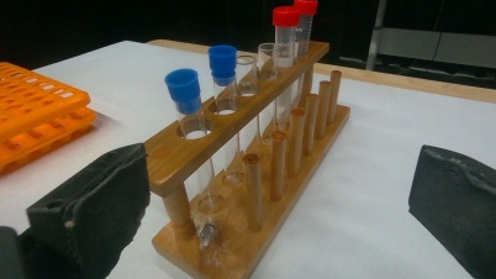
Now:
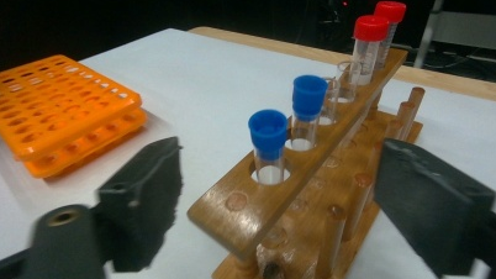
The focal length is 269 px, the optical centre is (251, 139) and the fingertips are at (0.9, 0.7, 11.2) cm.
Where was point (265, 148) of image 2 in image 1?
[180, 99]
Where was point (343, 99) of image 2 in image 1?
[267, 78]
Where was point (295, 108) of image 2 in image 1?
[213, 74]
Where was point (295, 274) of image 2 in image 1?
[229, 231]
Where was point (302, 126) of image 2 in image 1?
[225, 97]
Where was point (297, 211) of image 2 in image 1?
[235, 182]
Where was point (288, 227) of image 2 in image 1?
[225, 195]
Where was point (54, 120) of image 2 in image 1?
out of view
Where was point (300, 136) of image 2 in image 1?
[225, 107]
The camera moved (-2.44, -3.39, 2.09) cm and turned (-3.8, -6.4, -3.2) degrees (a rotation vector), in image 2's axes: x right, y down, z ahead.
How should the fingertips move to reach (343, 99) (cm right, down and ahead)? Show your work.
Match in image 1: (267, 78)
Lens distortion: small
With the camera's turn undone = (267, 78) rotated by (3.8, 6.4, 3.2) degrees = (302, 60)
Parallax in x = 302 - 343 = -41 px
Pixels from centre = 302 - 251 = 51 px
Depth = (focal length * move right - pixels from centre * move ahead) / parallax = (269 * (-2.44) - 51 * 2.09) / (-41) = (-656.36 - 106.59) / (-41) = -762.95 / (-41) = 18.6 cm
Right of the camera = (x - centre x) * depth / focal length = (343 - 251) * 18.6 / 269 = 6.4 cm
Down from the camera = (y - centre y) * depth / focal length = (99 - 139) * 18.6 / 269 = -2.8 cm
From the fingertips = (right, down, depth) - fingertips = (6.4, -2.8, 18.6) - (0.9, 0.7, 11.2) = (5.5, -3.5, 7.4) cm
Between the fingers? no
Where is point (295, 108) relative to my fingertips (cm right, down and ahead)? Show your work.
Match in image 1: (213, 74)
Lens distortion: small
With the camera's turn undone = (213, 74) rotated by (3.8, 6.4, 3.2) degrees = (247, 54)
Parallax in y = 54 - 108 = -54 px
Pixels from centre = 54 - 139 = -85 px
Depth = (focal length * move down - pixels from centre * move ahead) / parallax = (269 * (-3.39) - (-85) * 2.09) / (-54) = (-911.91 - (-177.65)) / (-54) = -734.26 / (-54) = 13.6 cm
Right of the camera = (x - centre x) * depth / focal length = (295 - 251) * 13.6 / 269 = 2.2 cm
Down from the camera = (y - centre y) * depth / focal length = (108 - 139) * 13.6 / 269 = -1.6 cm
From the fingertips = (right, down, depth) - fingertips = (2.2, -1.6, 13.6) - (0.9, 0.7, 11.2) = (1.3, -2.3, 2.4) cm
Between the fingers? no
